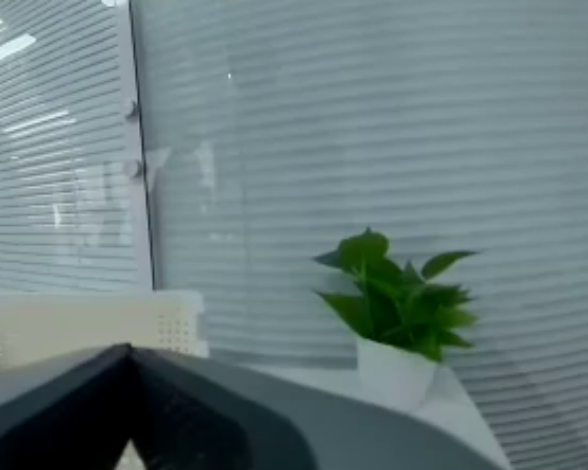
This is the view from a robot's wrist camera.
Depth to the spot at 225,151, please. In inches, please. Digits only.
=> 19
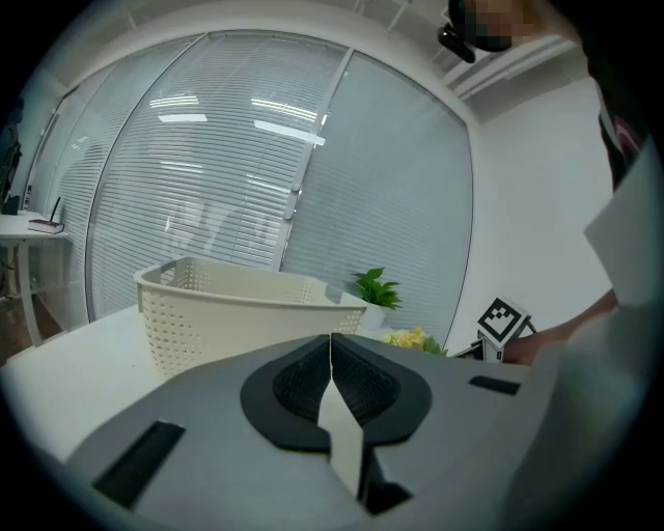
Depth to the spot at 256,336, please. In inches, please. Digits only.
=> 7
